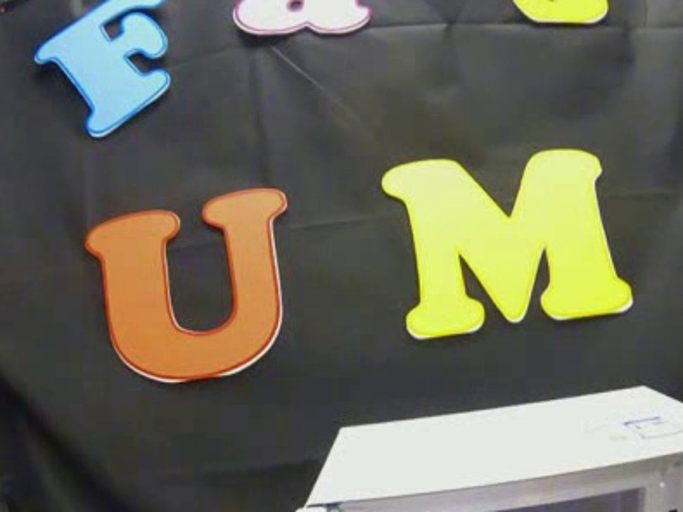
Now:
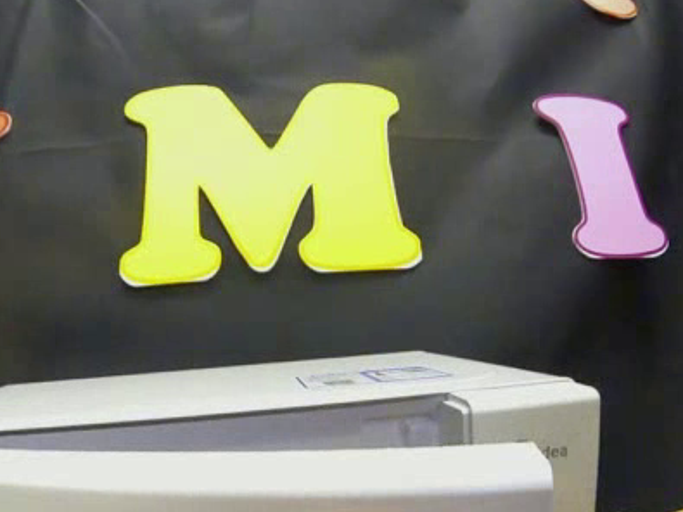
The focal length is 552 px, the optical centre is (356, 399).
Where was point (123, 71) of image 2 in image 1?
[369, 146]
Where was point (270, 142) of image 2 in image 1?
[507, 211]
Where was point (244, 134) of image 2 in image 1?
[486, 204]
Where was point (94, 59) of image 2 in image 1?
[339, 134]
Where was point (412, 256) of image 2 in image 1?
[625, 301]
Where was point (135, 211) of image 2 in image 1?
[411, 277]
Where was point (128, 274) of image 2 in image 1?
[414, 329]
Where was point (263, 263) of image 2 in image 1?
[516, 315]
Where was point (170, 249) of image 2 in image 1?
[444, 308]
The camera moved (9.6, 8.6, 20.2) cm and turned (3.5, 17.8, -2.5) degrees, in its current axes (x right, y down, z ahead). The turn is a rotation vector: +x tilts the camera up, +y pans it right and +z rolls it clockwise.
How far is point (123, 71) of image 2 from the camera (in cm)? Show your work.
In image 1: (369, 146)
Lens distortion: too large to triangulate
Depth ≈ 52.2 cm
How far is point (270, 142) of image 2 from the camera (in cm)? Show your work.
In image 1: (507, 211)
Lens distortion: too large to triangulate
Depth ≈ 58.9 cm
